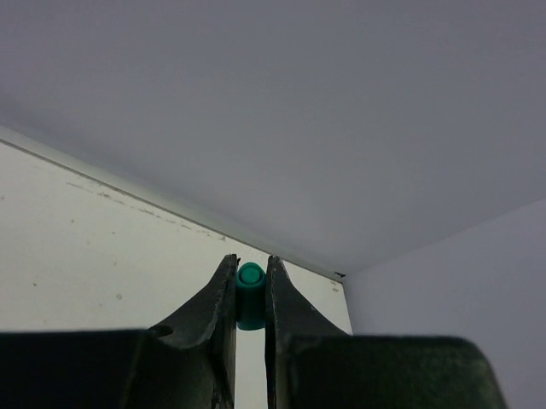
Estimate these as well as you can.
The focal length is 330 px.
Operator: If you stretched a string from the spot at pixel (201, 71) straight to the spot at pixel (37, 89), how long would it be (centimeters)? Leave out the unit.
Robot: 20.0
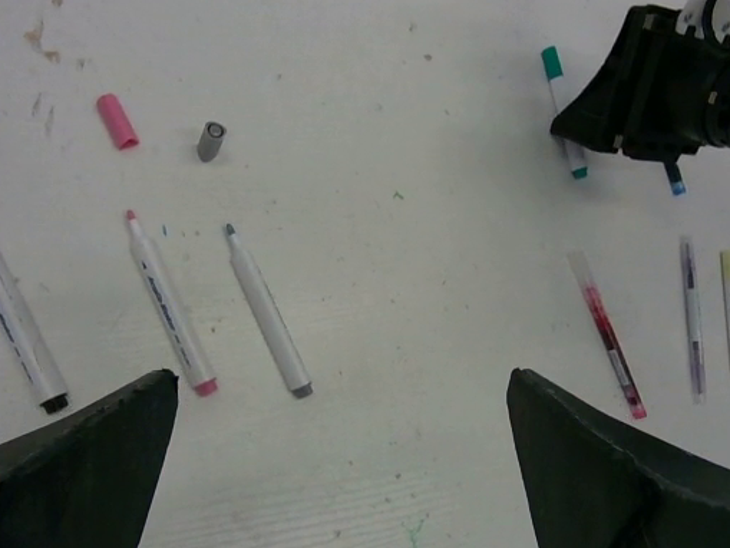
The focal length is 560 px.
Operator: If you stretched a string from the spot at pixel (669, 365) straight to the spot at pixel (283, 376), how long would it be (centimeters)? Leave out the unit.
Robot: 33.7
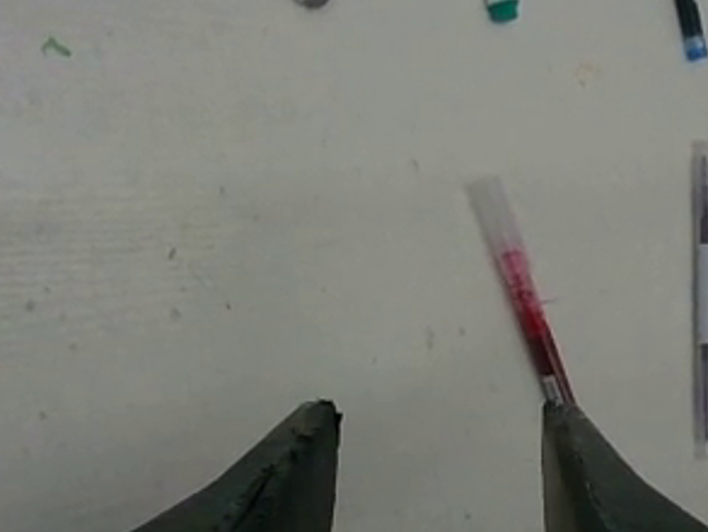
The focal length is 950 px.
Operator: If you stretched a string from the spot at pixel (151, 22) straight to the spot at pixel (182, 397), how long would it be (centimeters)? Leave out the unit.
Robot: 11.8
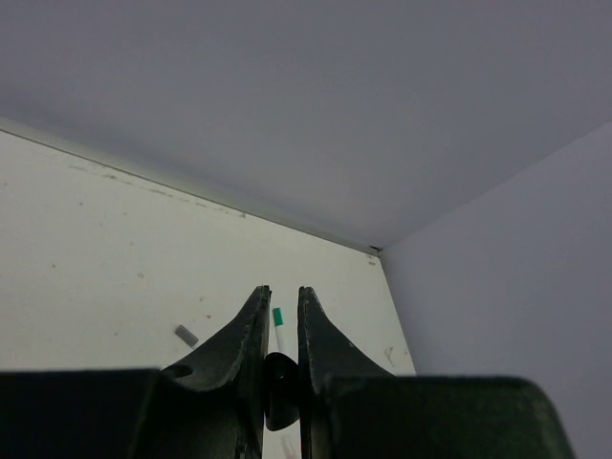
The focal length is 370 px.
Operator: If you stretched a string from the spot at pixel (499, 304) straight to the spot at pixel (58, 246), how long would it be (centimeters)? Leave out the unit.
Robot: 82.0
